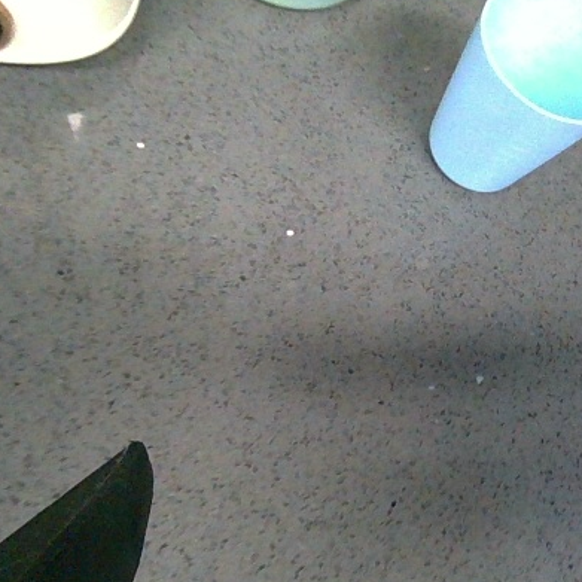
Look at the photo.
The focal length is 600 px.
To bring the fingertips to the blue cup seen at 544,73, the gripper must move 10.0 centimetres right, 3.8 centimetres up and 25.0 centimetres forward.
